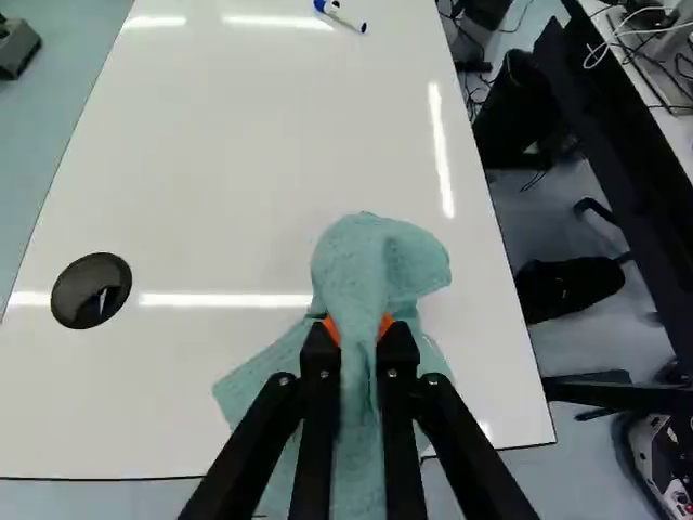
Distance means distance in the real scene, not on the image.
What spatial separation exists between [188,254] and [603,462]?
1503mm

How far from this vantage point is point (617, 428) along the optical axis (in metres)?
0.985

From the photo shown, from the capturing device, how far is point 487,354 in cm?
29.4

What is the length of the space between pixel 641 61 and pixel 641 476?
4.590 feet

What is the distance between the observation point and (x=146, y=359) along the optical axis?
10.55 inches

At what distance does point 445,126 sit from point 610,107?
1.489 feet

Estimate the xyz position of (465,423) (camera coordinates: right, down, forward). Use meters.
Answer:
(0.043, 0.061, 0.103)

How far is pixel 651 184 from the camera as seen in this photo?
48.6cm

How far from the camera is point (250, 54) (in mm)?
435

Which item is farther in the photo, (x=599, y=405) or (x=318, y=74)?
(x=599, y=405)

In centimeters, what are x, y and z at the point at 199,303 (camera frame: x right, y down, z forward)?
(-17.8, 3.8, 29.1)

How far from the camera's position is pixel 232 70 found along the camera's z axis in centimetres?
41.8

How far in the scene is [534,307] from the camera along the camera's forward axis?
39.88 inches

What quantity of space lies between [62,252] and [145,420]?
230 millimetres

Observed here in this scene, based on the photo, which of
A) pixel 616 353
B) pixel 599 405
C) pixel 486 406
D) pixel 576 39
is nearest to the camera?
pixel 486 406

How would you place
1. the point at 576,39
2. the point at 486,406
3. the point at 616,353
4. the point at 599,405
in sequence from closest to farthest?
the point at 486,406, the point at 576,39, the point at 599,405, the point at 616,353

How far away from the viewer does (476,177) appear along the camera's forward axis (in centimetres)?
38.0

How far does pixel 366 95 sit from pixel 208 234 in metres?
0.329

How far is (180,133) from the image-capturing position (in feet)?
1.212

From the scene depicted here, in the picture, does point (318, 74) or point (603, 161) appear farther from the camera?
point (603, 161)

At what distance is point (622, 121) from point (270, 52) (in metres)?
0.715

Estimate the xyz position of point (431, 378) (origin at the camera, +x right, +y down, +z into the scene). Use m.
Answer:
(0.036, 0.052, 0.125)

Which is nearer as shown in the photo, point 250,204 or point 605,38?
point 250,204
